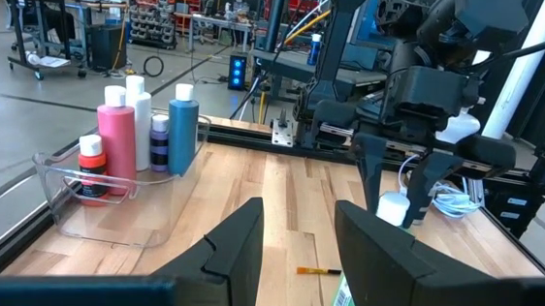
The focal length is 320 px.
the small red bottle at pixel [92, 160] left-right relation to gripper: left
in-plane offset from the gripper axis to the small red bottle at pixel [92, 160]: left: 25.8 centimeters, then down: 9.6 centimeters
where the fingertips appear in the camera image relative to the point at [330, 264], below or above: above
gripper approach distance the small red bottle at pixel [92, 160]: 30.6 centimeters
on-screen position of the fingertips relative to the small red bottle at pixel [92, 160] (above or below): below
